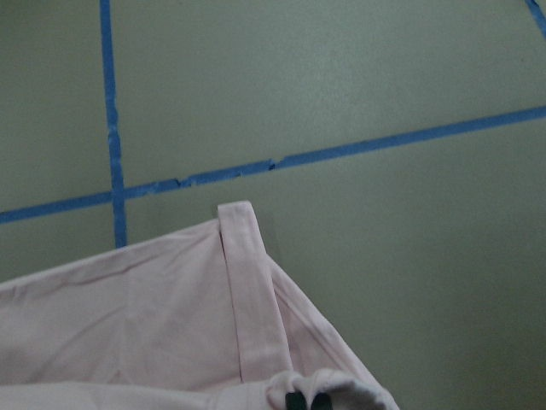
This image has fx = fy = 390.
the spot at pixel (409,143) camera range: 31.4 cm
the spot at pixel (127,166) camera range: 31.1 cm
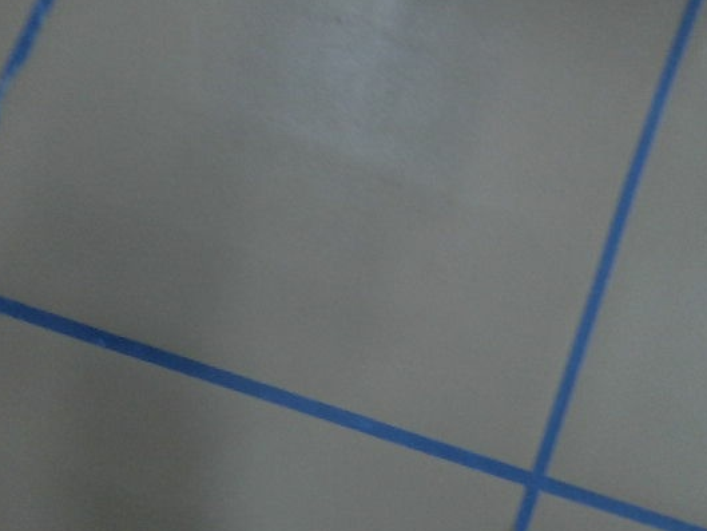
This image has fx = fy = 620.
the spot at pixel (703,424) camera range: 42.4 cm
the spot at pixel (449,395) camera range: 39.8 cm
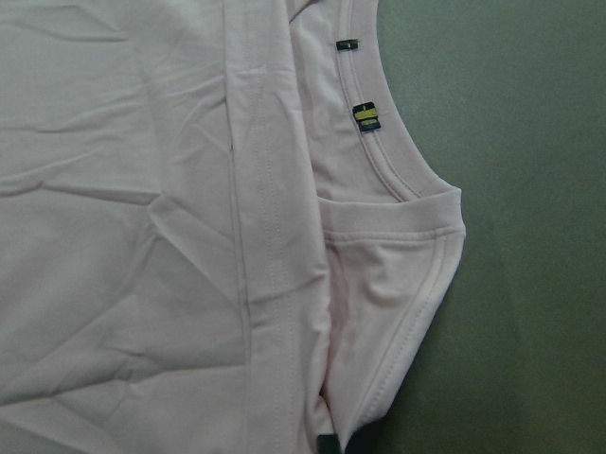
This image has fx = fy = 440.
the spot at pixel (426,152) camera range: 22.9 cm
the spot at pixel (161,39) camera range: 27.2 cm
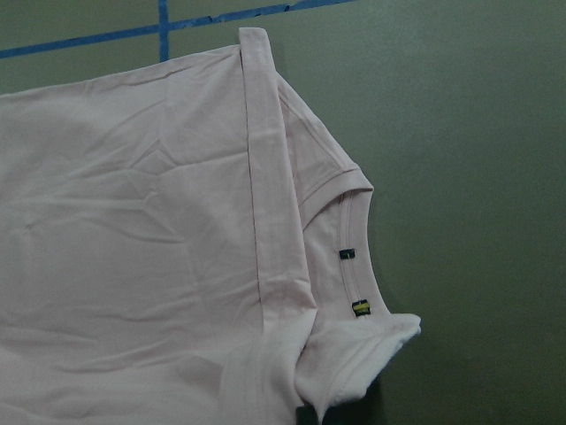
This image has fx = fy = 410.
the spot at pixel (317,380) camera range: 27.2 cm
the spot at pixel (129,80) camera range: 40.1 cm
